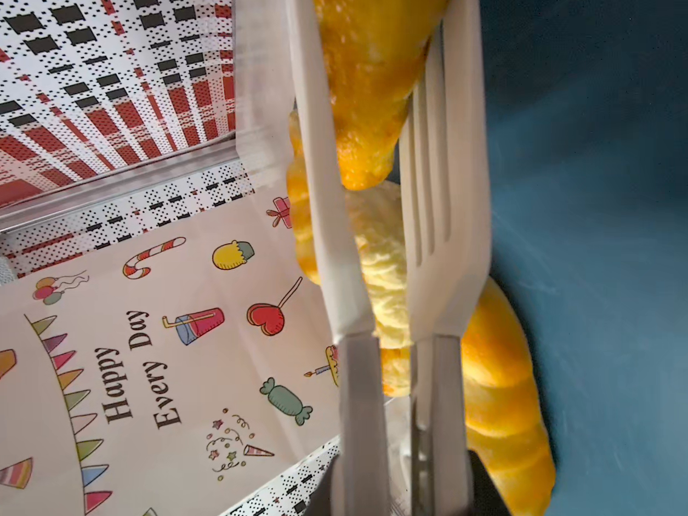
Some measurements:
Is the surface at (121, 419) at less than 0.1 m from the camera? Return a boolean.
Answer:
False
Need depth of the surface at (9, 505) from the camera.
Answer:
0.236 m.
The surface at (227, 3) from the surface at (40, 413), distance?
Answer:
0.410 m.
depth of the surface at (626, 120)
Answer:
0.076 m.
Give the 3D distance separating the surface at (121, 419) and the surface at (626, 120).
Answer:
0.303 m.
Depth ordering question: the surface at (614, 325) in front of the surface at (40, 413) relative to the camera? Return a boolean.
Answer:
True
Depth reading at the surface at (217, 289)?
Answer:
0.307 m.
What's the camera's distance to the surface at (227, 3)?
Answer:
0.449 m.
